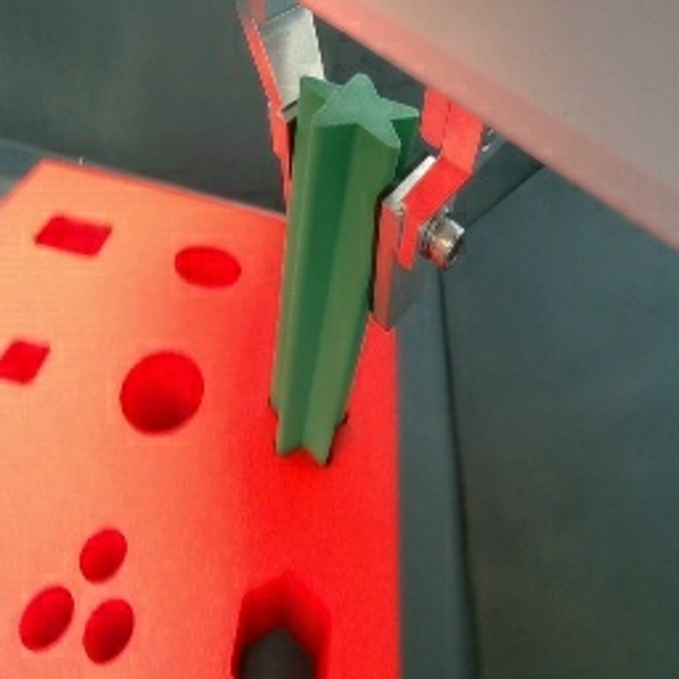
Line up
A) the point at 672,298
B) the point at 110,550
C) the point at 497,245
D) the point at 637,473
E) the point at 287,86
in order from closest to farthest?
the point at 287,86, the point at 110,550, the point at 637,473, the point at 672,298, the point at 497,245

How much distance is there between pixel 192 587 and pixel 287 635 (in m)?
0.043

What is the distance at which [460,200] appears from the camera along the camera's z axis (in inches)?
13.59

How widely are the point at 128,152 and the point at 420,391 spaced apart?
281 mm

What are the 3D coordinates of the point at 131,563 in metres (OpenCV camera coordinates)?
(-0.073, 0.061, 0.149)

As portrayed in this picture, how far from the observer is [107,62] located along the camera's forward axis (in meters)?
0.320

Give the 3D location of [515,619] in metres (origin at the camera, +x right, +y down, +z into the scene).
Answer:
(0.086, 0.098, 0.191)

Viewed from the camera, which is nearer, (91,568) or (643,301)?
(91,568)

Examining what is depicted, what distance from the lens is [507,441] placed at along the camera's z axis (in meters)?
0.238

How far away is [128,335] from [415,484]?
0.168 m

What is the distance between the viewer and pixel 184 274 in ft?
0.808

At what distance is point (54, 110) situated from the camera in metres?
0.338

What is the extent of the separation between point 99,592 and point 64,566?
0.015 m

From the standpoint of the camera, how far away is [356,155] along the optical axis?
12.1 centimetres

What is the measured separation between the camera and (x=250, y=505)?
0.553 ft

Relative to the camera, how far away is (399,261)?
123mm

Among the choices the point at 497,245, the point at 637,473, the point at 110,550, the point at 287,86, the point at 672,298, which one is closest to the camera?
the point at 287,86

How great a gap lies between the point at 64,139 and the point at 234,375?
0.884ft

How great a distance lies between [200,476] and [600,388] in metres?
0.201

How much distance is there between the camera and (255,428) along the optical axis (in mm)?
188

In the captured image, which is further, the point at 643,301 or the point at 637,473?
the point at 643,301

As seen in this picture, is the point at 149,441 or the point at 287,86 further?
the point at 149,441

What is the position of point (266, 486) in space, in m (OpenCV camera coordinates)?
(-0.027, 0.047, 0.174)
